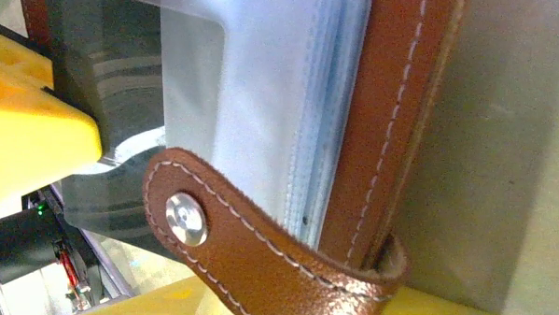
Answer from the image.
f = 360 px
- Distance between end-effector fingertips and the brown card holder at pixel x=390, y=108?
- ~5.8 cm
- Determine the displacement, expressed in the gripper frame, that brings the fingertips to the dark credit card at pixel x=102, y=62.
- 5.0 cm to the left, then 5.1 cm up, then 3.3 cm forward
